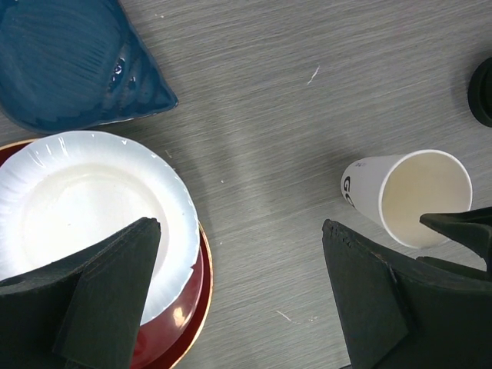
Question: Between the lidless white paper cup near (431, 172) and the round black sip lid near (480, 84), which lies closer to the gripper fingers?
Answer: The lidless white paper cup.

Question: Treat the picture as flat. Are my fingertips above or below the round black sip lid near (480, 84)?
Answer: Below.

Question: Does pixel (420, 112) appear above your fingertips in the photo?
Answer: Yes.

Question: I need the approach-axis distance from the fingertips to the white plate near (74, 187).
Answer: 12 centimeters.

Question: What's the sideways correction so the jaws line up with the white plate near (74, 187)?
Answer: Left by 18 centimeters.

